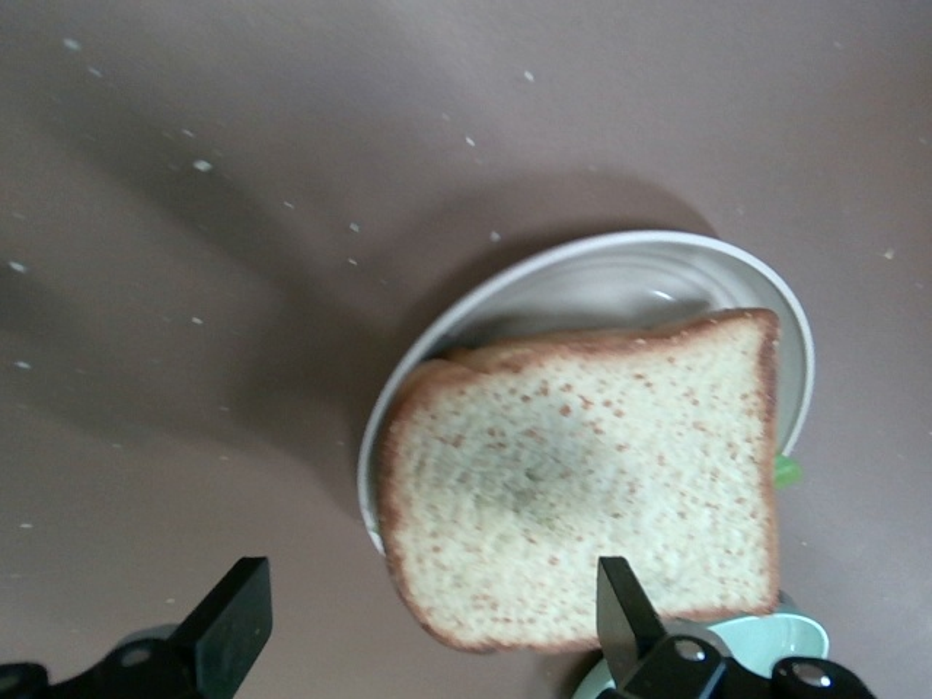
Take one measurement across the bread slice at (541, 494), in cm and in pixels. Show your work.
Actual span ≈ 15.6 cm
Opposite edges: (380, 516), (771, 464)
Span in the image = √((771 - 380)² + (516 - 464)²) = 394 px
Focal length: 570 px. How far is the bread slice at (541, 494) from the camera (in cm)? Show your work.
Depth = focal length × actual span / span in the image = 570 × 15.6 / 394 = 22.6 cm
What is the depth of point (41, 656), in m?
0.257
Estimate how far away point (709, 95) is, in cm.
19.6
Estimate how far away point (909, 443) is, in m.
0.336
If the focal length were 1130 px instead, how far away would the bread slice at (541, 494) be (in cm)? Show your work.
Depth = focal length × actual span / span in the image = 1130 × 15.6 / 394 = 44.7 cm
